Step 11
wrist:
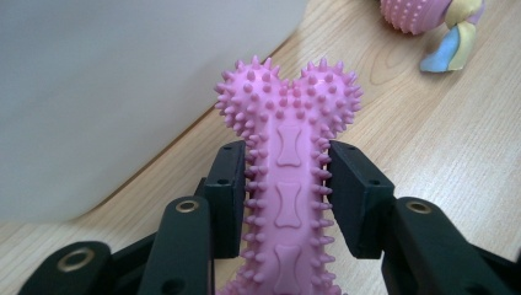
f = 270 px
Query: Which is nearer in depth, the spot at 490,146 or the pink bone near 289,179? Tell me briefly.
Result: The pink bone near 289,179 is closer to the camera.
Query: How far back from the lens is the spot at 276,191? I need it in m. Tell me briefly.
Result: 0.076 m.
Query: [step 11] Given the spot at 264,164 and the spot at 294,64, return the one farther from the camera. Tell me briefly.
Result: Looks like the spot at 294,64.
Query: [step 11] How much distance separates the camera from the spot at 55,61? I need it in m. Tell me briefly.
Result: Estimated at 0.086 m.
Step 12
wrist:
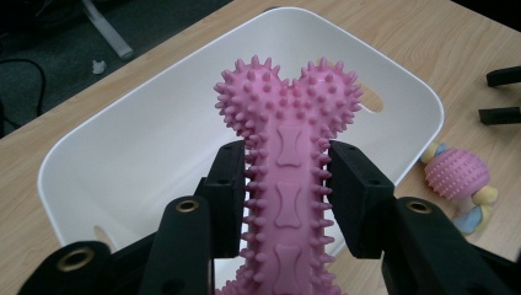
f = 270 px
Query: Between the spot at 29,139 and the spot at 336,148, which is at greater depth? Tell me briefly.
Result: The spot at 29,139, it's more distant.
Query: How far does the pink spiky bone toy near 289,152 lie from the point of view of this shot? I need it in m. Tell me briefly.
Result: Roughly 0.079 m.
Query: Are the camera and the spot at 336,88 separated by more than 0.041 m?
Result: yes
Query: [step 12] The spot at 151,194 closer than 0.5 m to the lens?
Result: yes
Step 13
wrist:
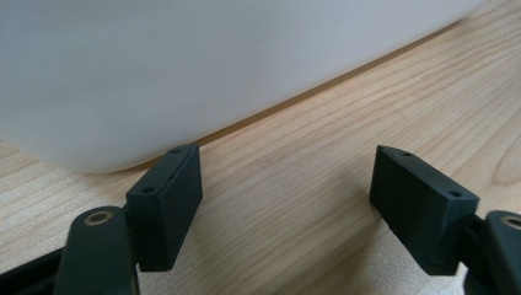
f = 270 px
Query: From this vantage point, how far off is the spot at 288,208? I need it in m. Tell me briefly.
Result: Close to 0.103 m.
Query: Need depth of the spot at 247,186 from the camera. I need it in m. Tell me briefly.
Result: Somewhere near 0.108 m.
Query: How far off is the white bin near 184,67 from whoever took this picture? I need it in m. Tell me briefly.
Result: I'd say 0.078 m.
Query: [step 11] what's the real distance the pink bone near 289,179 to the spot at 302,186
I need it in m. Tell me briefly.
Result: I'd say 0.004 m.
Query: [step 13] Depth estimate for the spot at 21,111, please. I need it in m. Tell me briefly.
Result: I'd estimate 0.068 m.
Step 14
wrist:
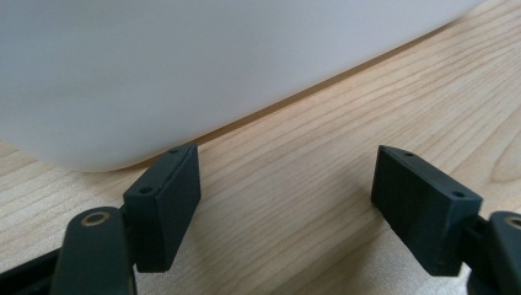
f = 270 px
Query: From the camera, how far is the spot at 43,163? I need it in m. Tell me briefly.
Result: Estimated at 0.111 m.
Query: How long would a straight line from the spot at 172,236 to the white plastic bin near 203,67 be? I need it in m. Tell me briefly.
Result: The distance is about 0.049 m.
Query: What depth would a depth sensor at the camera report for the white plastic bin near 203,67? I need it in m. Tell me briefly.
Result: Its depth is about 0.081 m.
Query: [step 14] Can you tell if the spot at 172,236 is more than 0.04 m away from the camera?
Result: yes
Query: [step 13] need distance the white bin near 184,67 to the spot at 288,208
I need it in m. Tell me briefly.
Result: Best guess: 0.063 m.
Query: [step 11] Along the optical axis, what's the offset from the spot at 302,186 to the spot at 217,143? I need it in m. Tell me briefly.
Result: I'd say 0.113 m.
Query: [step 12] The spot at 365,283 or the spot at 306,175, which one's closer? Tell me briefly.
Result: The spot at 306,175 is nearer the lens.
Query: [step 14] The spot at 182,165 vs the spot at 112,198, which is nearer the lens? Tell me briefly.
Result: The spot at 182,165 is the nearer one.
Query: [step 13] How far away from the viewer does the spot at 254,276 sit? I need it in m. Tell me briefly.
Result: 0.092 m.
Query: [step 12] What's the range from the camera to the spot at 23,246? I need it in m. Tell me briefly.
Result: Its depth is about 0.293 m.
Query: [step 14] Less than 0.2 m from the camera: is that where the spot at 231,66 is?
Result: yes
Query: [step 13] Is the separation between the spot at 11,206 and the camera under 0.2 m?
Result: yes
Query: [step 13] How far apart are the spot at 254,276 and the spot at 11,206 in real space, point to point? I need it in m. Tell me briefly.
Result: The distance is about 0.097 m.
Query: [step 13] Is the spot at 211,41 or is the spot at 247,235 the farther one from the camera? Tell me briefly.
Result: My answer is the spot at 247,235.
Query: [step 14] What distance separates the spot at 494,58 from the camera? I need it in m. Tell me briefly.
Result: It's 0.144 m away.
